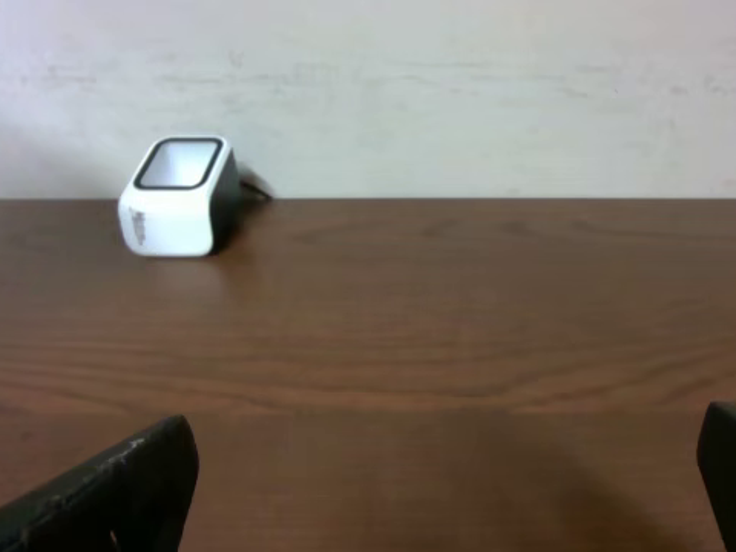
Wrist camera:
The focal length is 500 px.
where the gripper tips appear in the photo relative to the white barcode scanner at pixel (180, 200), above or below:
below
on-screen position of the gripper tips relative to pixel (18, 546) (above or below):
above
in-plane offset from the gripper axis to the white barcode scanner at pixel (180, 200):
left 24 centimetres, then down 6 centimetres
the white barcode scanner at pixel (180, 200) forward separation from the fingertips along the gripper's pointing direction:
37 centimetres
